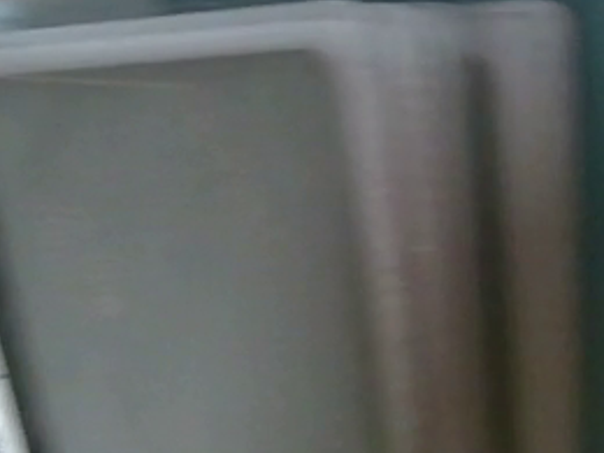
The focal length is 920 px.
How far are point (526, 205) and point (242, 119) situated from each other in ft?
0.103

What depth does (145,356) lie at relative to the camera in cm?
11.5

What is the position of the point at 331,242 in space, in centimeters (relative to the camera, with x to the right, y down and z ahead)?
(0.3, 0.2, 9.9)

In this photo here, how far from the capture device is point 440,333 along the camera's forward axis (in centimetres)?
9.5

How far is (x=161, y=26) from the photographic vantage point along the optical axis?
10.3 centimetres

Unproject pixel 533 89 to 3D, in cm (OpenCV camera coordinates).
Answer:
(2.2, -1.3, 8.7)

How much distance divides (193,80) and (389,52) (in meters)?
0.023

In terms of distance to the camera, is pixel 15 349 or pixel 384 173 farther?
pixel 15 349

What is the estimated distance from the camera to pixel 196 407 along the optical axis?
0.113 meters

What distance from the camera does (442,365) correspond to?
0.315ft

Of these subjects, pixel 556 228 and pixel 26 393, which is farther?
pixel 26 393

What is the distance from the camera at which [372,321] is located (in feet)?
0.322

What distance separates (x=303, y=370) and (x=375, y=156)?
0.026 m

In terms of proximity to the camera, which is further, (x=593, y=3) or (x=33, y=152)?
(x=33, y=152)

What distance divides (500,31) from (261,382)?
0.048m

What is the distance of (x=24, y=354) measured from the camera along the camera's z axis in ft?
0.399

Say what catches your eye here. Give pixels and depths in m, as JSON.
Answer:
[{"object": "grey card", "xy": [191, 379], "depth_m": 0.112}]

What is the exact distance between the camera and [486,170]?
0.090 m
